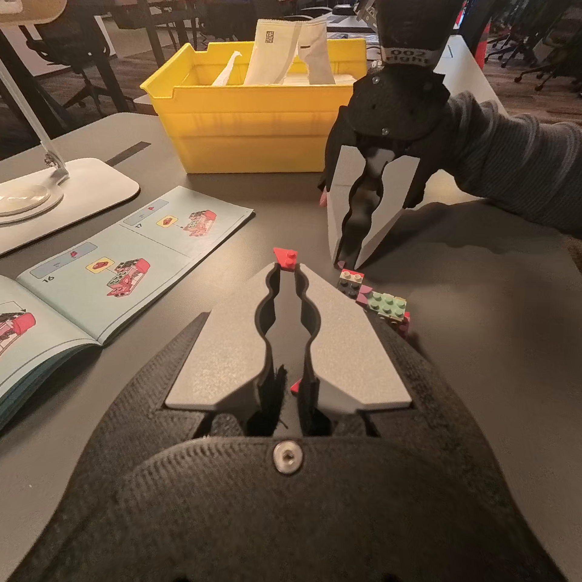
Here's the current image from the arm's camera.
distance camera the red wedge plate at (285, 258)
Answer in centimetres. approximately 15.0 centimetres
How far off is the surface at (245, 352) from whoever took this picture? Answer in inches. approximately 3.1 inches
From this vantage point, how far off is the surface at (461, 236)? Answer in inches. approximately 10.3 inches
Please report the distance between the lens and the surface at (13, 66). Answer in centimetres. approximately 179.5 centimetres
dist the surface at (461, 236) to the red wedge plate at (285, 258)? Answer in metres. approximately 0.220 metres
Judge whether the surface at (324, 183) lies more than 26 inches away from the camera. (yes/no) no
